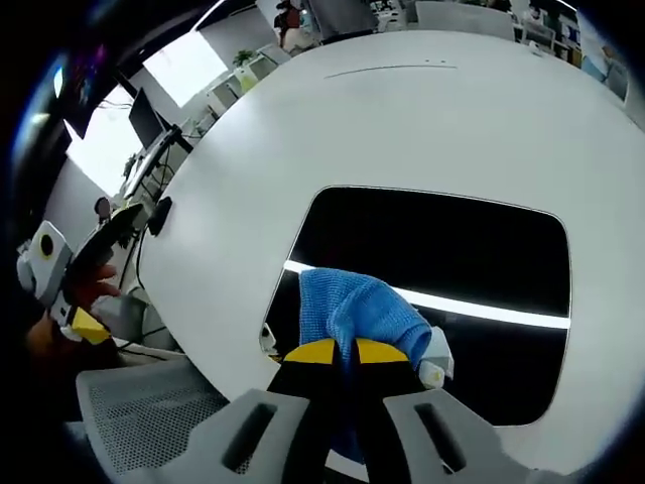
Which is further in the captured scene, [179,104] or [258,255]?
[179,104]

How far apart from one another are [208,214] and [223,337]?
0.638 ft

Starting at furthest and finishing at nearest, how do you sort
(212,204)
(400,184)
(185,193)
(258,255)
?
(185,193) → (212,204) → (258,255) → (400,184)

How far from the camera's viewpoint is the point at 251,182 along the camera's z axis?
0.268m

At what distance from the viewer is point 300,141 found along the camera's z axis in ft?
0.873

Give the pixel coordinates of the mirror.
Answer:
(454, 253)

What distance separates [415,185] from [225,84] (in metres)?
4.900

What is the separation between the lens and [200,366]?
0.568 ft

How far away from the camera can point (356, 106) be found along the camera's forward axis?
26.3 cm

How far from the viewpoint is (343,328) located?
0.107 m

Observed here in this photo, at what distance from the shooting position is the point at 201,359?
176 millimetres

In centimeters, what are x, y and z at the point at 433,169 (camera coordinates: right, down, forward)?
(9.1, -6.9, 16.8)

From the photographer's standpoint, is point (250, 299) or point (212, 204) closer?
point (250, 299)

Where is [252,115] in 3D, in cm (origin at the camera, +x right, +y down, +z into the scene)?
(-20.0, -32.1, 42.5)

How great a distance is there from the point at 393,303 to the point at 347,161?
15.7 centimetres

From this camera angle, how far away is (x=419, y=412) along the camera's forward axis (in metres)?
0.051

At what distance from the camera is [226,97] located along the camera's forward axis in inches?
123.91

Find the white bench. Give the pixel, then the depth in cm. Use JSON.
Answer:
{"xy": [422, 122], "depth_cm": 20.1}

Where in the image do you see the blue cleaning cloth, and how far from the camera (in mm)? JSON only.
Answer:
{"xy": [355, 311], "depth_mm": 114}

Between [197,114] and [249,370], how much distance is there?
194.45 inches
